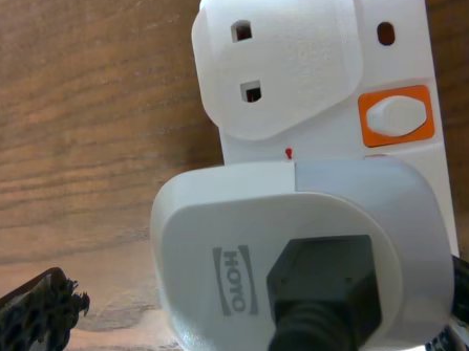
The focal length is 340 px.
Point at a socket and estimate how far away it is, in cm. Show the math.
Position in the image: (399, 39)
Endpoints: (220, 132), (439, 103)
Apparent size = √((439 - 220)² + (132 - 103)²) = 221 px
True size ≈ 6.4 cm
Distance = focal length · true size / apparent size = 340 · 6.4 / 221 = 9.8 cm
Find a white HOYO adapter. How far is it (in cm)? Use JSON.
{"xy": [294, 249], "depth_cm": 6.5}
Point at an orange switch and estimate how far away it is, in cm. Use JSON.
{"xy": [397, 116], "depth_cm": 9.7}
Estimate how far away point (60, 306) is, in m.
0.09
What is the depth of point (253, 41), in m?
0.10
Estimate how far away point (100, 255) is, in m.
0.16
